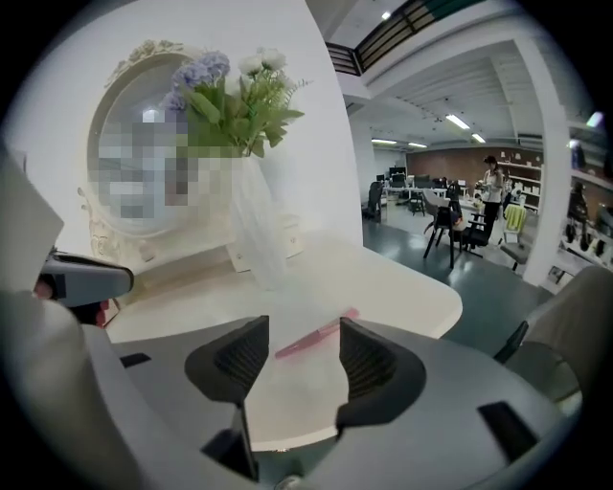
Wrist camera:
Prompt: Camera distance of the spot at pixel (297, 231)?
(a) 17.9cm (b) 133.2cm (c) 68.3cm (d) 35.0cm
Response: d

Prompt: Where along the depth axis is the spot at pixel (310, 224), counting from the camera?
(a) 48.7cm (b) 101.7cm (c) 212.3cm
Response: a

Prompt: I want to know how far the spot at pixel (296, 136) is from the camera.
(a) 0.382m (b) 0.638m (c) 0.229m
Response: a

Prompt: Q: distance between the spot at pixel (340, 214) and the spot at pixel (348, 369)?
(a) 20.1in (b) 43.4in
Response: a

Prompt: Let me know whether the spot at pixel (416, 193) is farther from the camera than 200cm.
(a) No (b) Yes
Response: b

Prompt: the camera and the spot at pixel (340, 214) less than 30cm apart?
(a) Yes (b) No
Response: b

